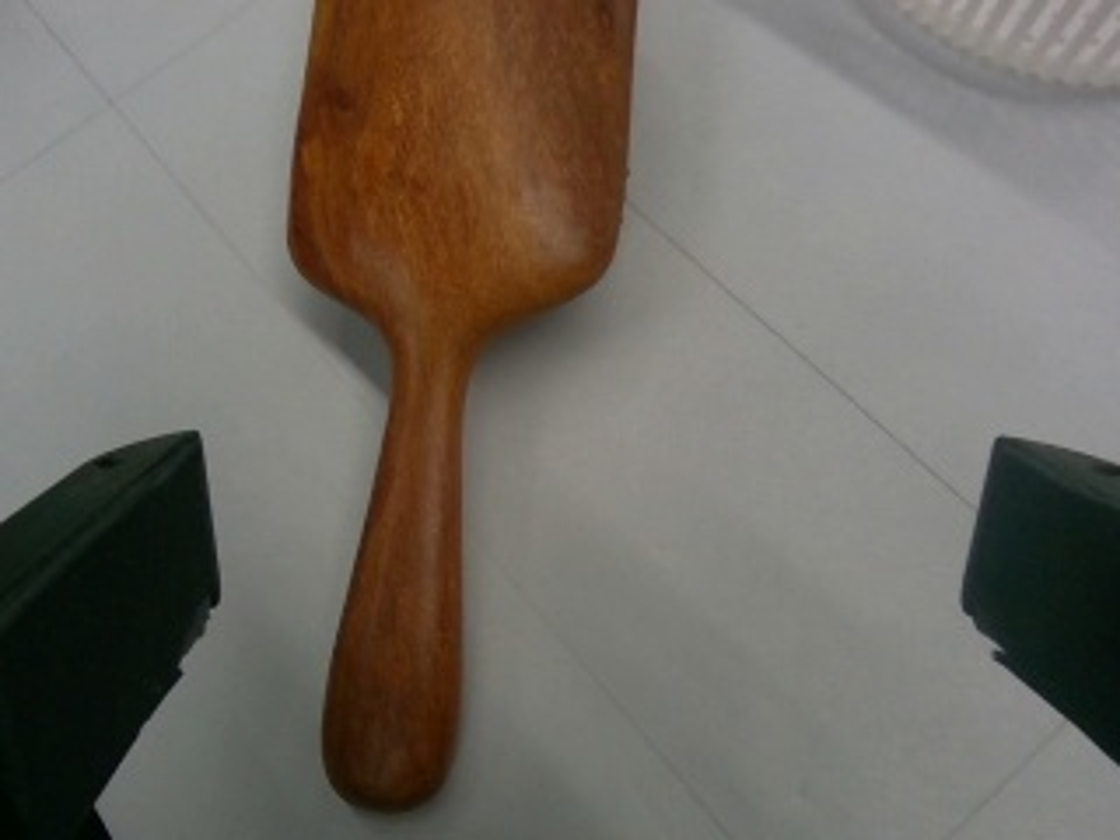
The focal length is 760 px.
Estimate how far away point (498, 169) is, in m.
0.172
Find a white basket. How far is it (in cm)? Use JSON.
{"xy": [1076, 43], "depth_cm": 19.3}
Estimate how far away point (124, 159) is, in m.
0.240
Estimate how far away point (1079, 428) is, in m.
0.180
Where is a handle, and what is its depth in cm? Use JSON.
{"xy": [390, 708], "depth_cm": 16.0}
